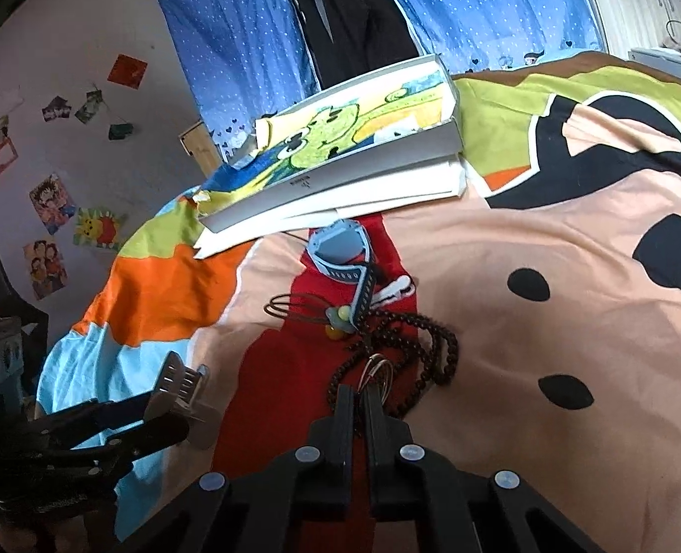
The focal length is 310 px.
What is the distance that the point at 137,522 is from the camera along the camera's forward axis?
0.135 metres

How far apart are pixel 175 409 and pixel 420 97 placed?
0.420 meters

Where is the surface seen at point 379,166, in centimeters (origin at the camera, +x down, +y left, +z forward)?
(-10.5, -3.6, 27.7)

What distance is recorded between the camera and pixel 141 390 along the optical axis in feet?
0.835

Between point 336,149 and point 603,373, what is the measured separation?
12.95 inches

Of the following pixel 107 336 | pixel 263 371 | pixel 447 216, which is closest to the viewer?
pixel 263 371

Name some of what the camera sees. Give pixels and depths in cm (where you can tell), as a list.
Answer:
- yellow bead charm (339, 325): 21.7 cm
- dark bead necklace (411, 347)
- blue watch (343, 255)

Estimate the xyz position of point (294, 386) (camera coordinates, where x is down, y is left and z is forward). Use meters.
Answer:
(0.064, 0.028, 0.171)

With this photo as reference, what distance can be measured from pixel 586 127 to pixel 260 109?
1.233m

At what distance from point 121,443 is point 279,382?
105 mm

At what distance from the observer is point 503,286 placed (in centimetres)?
16.7

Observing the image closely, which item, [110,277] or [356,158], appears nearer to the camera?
[356,158]

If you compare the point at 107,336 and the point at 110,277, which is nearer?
the point at 107,336

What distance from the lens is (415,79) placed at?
1.244 feet

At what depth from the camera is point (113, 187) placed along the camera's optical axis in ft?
5.611

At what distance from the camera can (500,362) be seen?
132 mm

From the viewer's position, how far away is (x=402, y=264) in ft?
0.819

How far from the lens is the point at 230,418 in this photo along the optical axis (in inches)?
6.56
